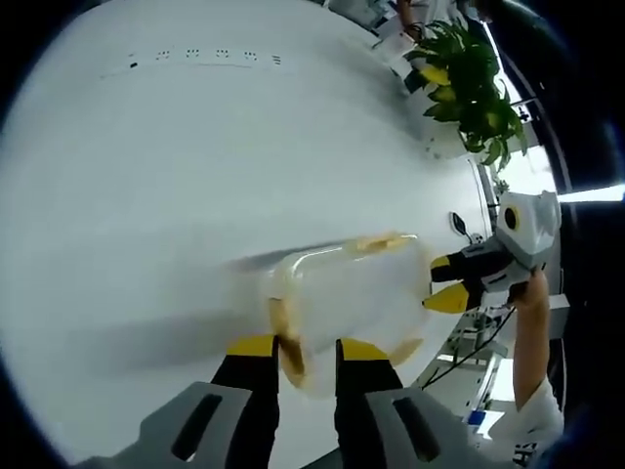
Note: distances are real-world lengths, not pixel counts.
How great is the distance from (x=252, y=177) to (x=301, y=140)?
3.21 inches

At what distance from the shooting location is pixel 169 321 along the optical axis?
130 mm

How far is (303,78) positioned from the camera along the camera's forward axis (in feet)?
0.79

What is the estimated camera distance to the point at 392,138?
339 mm

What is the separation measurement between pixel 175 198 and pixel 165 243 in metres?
0.04

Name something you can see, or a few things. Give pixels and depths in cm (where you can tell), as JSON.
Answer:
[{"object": "plant", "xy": [469, 78]}, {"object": "worktop", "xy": [176, 176], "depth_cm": 14.5}, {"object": "container", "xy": [344, 293]}]

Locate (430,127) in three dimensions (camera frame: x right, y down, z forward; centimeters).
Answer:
(28.1, -26.6, 36.4)

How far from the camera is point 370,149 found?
29.2 centimetres

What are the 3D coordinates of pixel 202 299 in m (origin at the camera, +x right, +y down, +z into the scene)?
(-0.087, 0.047, 0.148)

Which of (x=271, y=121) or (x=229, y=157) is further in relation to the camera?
(x=271, y=121)

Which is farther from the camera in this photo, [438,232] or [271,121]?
[438,232]

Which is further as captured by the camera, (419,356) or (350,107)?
(419,356)

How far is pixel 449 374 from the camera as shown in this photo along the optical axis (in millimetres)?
1578

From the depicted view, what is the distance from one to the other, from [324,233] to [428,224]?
0.27m

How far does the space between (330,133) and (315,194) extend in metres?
0.10

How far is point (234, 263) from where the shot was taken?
167mm

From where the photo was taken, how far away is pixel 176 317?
0.13 meters

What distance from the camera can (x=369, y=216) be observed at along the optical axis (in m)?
0.27
